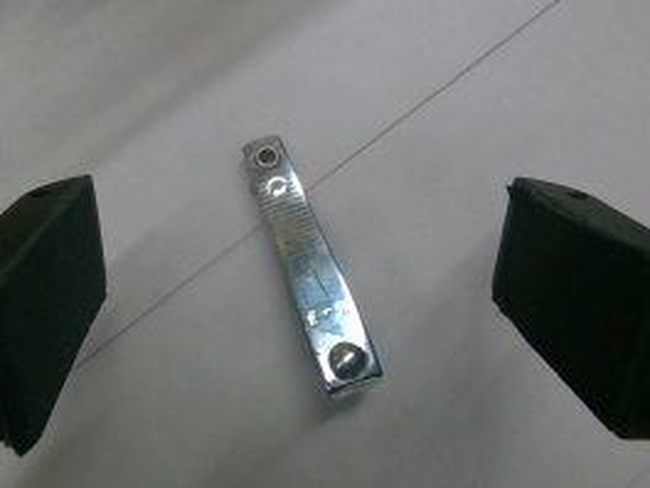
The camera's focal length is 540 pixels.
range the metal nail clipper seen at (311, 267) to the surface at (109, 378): 4.9 centimetres.
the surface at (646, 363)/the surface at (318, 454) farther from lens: The surface at (318, 454).
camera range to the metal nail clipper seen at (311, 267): 11.3 centimetres.
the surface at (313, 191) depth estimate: 12.3 centimetres.
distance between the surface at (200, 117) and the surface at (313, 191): 3.1 centimetres.
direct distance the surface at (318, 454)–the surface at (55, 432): 5.5 centimetres.
